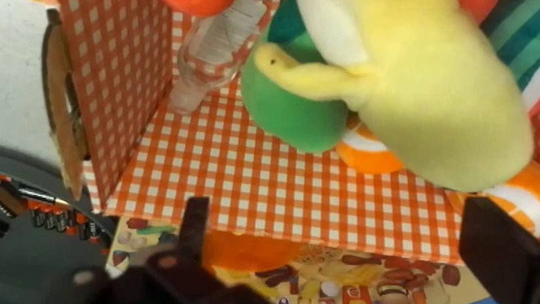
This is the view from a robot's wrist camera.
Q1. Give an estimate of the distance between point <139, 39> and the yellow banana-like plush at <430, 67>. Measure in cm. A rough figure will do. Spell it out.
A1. fourteen centimetres

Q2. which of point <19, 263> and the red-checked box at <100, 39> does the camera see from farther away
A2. point <19, 263>

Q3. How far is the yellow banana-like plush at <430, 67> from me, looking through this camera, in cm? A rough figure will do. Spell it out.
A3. nineteen centimetres

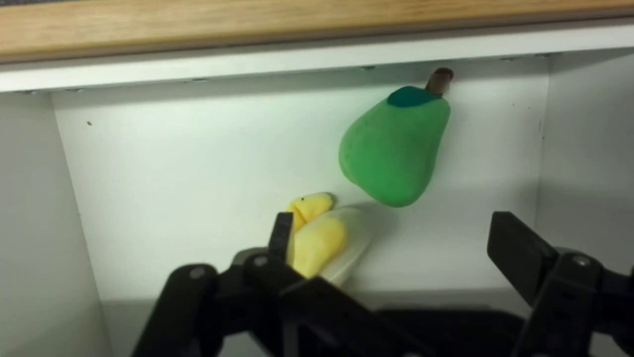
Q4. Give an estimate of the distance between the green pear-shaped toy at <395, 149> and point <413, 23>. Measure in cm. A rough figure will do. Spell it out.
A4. nine centimetres

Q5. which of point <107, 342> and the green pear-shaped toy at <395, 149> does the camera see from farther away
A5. point <107, 342>

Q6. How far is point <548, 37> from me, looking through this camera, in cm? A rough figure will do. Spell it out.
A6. sixteen centimetres

